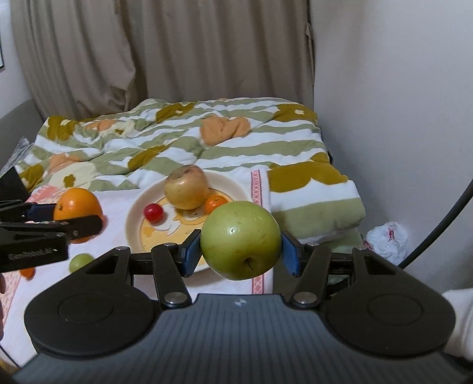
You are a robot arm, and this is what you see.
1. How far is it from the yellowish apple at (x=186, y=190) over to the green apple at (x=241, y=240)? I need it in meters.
Around 0.217m.
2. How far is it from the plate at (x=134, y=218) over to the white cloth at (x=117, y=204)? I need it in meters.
Around 0.094m.
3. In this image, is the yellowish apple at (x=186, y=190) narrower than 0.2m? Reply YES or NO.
YES.
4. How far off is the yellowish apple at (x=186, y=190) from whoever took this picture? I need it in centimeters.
Around 31.4cm.
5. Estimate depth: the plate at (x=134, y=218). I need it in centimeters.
Around 32.2cm.
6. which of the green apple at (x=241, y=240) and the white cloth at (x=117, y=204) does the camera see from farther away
The white cloth.
